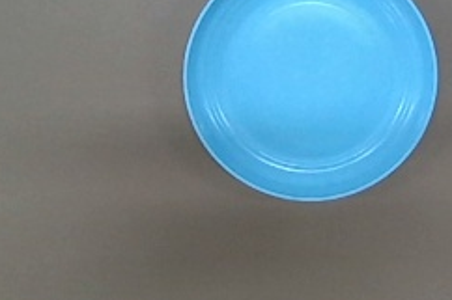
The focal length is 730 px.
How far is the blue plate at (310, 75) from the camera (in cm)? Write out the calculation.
True size ≈ 19.9 cm
Opposite edges: (182, 76), (437, 76)
Apparent size = 437 - 182 = 255 px
Depth = focal length × true size / apparent size = 730 × 19.9 / 255 = 57.0 cm
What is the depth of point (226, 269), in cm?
61.0
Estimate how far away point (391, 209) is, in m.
0.605
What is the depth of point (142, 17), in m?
0.578
